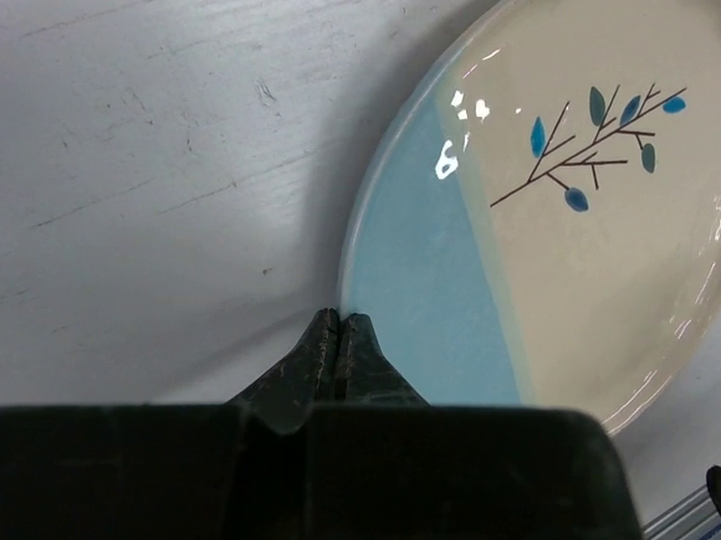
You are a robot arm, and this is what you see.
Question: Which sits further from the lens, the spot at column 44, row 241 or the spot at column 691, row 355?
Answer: The spot at column 691, row 355.

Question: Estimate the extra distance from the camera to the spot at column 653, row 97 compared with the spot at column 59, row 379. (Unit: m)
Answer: 0.039 m.

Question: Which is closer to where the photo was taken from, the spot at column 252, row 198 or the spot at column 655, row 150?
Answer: The spot at column 252, row 198.

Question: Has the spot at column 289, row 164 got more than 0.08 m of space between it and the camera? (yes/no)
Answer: Yes.

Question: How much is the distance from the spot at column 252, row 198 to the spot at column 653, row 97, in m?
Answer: 0.151 m.

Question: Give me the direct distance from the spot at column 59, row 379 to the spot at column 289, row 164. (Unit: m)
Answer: 0.091 m.

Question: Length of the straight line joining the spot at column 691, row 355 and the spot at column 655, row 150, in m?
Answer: 0.127 m.

